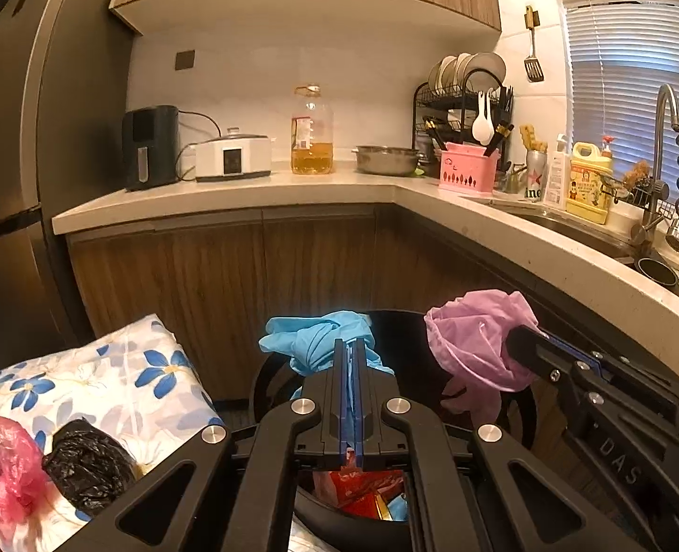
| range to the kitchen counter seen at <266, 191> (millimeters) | 661 |
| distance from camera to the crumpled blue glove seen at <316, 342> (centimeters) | 13 |
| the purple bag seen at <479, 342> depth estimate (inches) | 6 |
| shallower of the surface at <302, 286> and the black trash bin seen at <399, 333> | black trash bin seen at <399, 333> |
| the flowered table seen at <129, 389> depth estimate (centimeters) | 27 |
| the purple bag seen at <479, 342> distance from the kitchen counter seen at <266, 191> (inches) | 24 |
